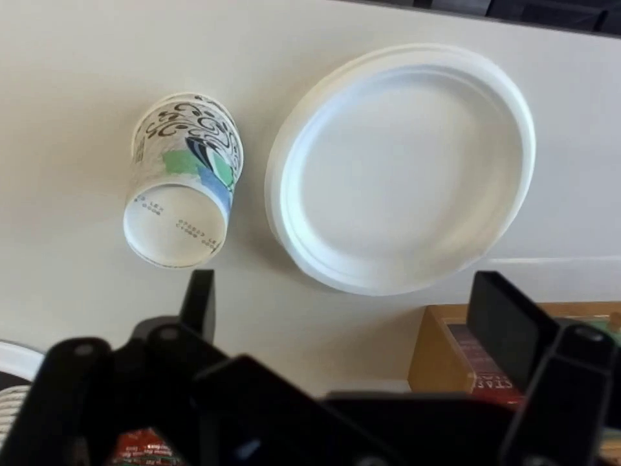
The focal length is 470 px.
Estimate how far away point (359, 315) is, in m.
0.49
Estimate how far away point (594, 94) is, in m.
0.39
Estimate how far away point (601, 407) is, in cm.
8.4
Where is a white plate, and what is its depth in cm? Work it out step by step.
Position in the image: (404, 169)
Edges: (275, 236), (526, 99)
Size in pixels = sqrt((526 - 275)**2 + (236 - 99)**2) = 286 px
True size ~ 22.5 cm
Distance from the camera = focal length * true size / size in pixels = 470 * 22.5 / 286 = 37.0 cm
